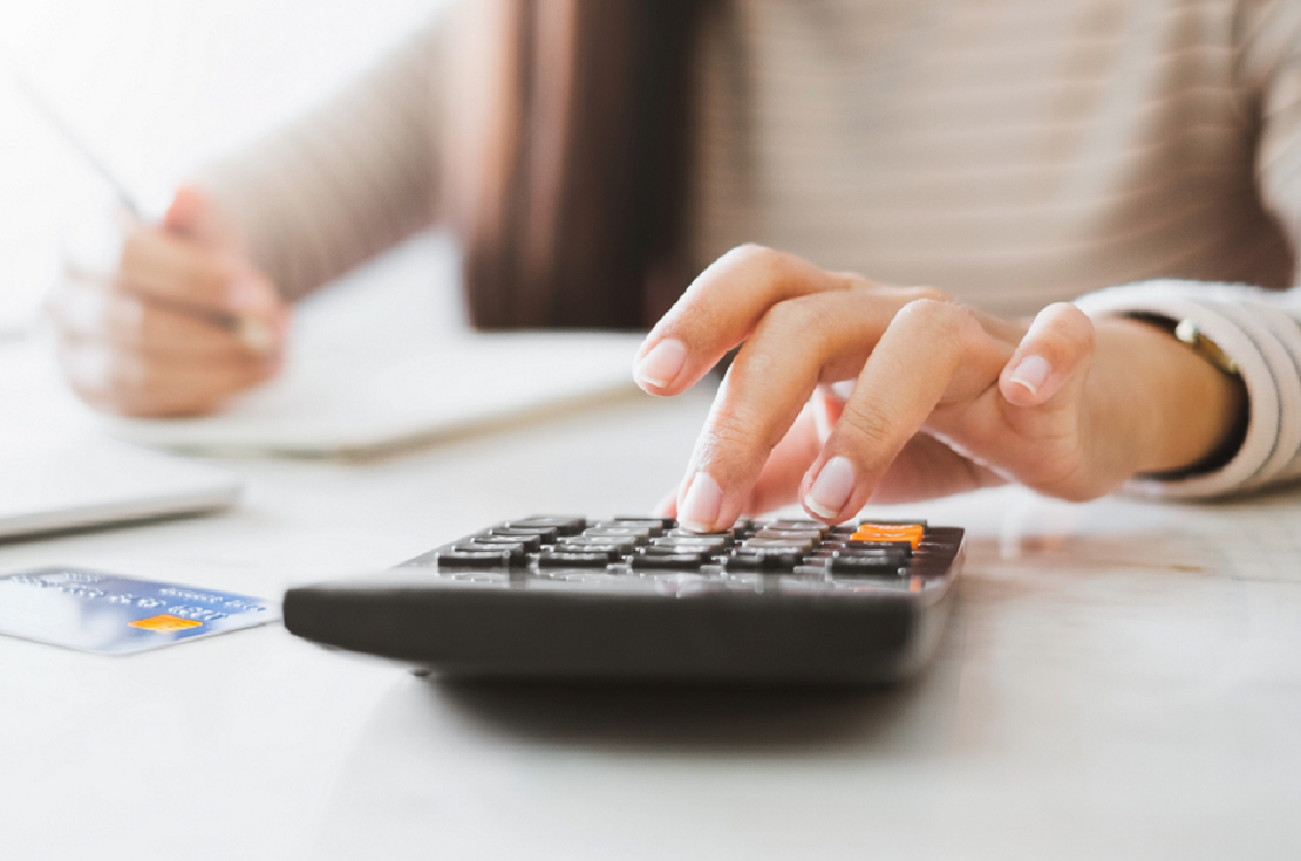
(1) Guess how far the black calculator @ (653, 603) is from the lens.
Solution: 0.269 meters
